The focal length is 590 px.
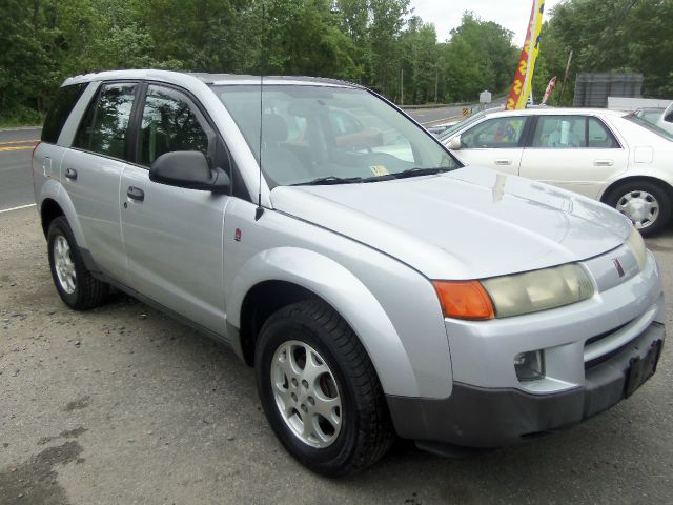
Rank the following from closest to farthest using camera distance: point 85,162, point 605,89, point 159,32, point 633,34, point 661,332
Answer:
point 661,332
point 85,162
point 605,89
point 159,32
point 633,34

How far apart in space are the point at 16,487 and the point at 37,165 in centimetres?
292

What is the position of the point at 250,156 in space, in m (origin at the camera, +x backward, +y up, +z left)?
(-2.86, 0.46, 0.41)

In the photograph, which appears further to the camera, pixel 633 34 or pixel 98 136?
pixel 633 34

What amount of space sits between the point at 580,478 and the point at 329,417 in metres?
1.14

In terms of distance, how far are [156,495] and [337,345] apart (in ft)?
3.41

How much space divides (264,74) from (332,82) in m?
0.60

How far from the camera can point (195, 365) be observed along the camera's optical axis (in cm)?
371

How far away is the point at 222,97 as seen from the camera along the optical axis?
10.2 ft

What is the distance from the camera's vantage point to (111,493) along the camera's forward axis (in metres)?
2.54

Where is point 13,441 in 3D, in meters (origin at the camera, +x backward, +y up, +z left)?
(-2.94, -0.93, 1.60)

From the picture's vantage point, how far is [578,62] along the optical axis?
4594 cm

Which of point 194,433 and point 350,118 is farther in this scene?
point 350,118

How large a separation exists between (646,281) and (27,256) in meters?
5.86

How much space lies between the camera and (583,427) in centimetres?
297

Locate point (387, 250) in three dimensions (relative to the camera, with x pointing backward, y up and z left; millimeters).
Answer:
(-2246, 6, -193)

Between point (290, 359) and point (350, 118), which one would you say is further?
point (350, 118)

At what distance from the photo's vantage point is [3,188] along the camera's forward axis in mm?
10898

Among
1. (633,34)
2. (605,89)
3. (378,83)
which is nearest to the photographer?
(605,89)

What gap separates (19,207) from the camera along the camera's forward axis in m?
9.04

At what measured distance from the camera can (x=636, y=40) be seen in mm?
39781

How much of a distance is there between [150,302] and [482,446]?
2279 millimetres

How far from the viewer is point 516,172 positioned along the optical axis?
23.5ft
